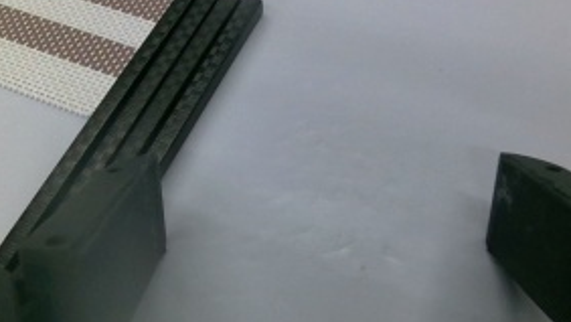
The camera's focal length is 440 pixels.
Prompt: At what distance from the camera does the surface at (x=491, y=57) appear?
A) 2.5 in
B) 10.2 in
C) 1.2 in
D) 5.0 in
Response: D

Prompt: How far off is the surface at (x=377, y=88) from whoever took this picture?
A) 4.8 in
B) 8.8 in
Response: A

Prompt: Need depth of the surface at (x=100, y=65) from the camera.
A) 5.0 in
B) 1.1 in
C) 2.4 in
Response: A

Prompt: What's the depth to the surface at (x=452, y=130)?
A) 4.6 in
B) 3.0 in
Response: A

